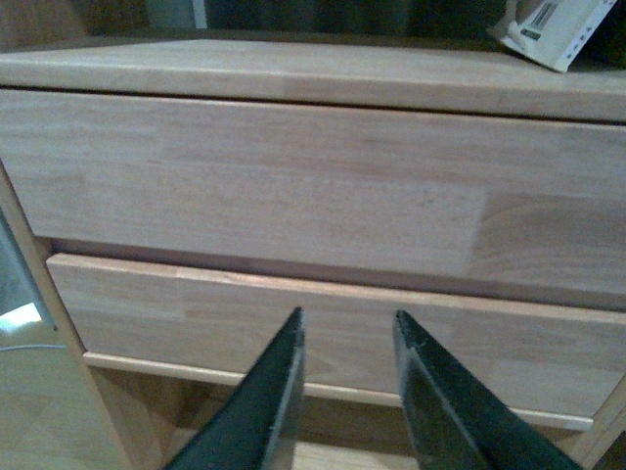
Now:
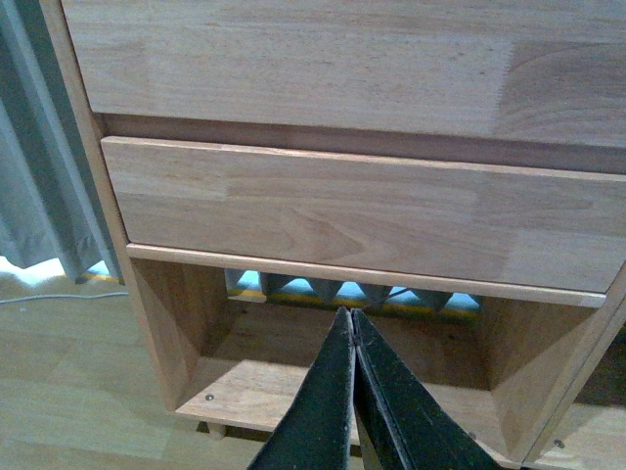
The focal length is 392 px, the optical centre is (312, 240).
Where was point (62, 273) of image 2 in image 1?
[38, 319]
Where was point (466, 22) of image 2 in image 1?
[434, 171]
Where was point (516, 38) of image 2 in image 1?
[491, 189]
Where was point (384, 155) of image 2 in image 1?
[352, 284]
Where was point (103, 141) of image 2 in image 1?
[48, 262]
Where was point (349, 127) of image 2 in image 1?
[312, 262]
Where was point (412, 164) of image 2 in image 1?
[381, 298]
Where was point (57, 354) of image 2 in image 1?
[29, 416]
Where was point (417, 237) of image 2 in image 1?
[389, 362]
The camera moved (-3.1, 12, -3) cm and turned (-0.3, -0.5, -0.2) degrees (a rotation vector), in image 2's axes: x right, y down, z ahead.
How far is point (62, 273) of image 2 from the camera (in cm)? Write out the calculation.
Same point in image 1: (38, 319)
Lens distortion: small
Corrected for the turn = (38, 319) rotated by (0.3, 0.5, 0.2) degrees = (43, 315)
Disparity in y = 315 - 273 = 42 px
Pixels from centre = 315 - 240 = 75 px
Depth = (focal length · move down - pixels from centre · move ahead) / disparity = (392 · 12 - 75 · (-3)) / 42 = (4704 - (-225)) / 42 = 4929 / 42 = 117.4 cm
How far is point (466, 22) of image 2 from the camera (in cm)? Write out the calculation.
Same point in image 1: (434, 171)
Lens distortion: small
Corrected for the turn = (434, 171) rotated by (0.3, 0.5, 0.2) degrees = (438, 169)
Disparity in y = 169 - 22 = 147 px
Pixels from centre = 169 - 240 = -71 px
Depth = (focal length · move down - pixels from centre · move ahead) / disparity = (392 · 12 - (-71) · (-3)) / 147 = (4704 - 213) / 147 = 4491 / 147 = 30.6 cm
